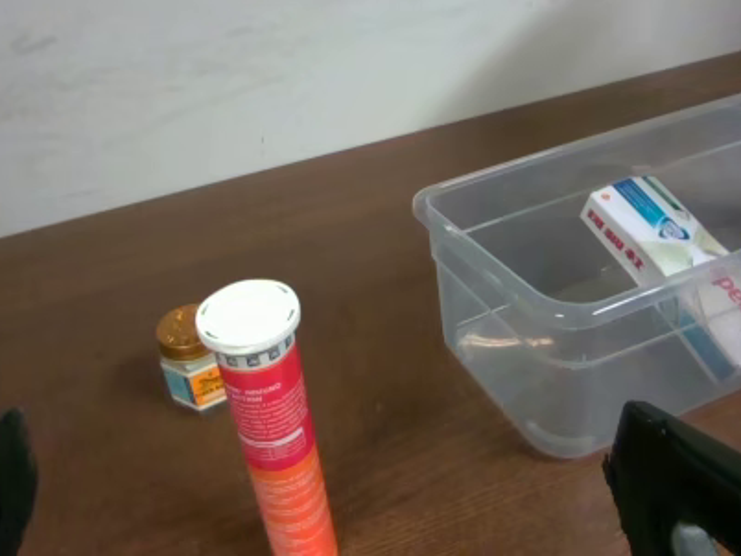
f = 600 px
1. Would you say the container at pixel 566,341 is less than 9 centimetres from the gripper's fingertips? Yes or no?
no
2. For alignment with the white cap, is a left correction of the hand required? Yes or no?
yes
3. For this image, determine the depth of the small gold-lidded jar. Tell me briefly.
Close to 33.0 centimetres.
4. State the lateral offset of the small gold-lidded jar with respect to the gripper tips. Tell me briefly.
7.6 centimetres to the left or so.
